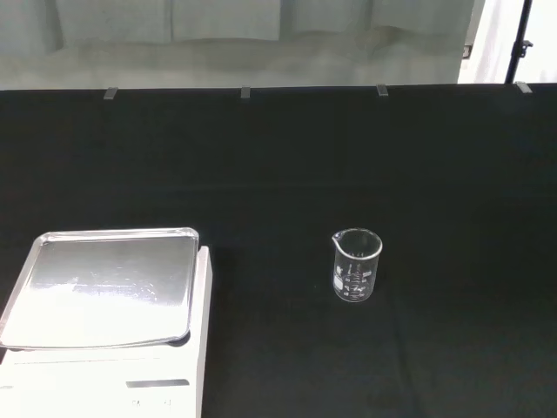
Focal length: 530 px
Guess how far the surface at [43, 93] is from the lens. 102.9 centimetres
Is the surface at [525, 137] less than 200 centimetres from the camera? Yes
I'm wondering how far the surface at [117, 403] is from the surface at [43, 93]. 74.0 centimetres
